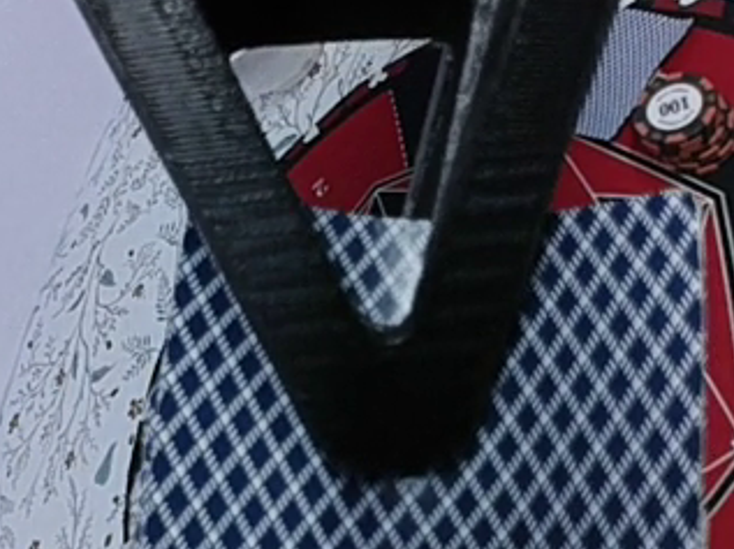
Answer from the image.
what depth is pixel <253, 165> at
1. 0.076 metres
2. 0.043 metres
1
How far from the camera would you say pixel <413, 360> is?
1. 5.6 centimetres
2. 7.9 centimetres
2
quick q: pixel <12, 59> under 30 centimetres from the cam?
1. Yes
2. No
2
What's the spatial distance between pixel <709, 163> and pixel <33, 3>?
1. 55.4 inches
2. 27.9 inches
2
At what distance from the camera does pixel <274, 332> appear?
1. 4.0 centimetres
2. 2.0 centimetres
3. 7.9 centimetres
3
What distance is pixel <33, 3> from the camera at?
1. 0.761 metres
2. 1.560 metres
1
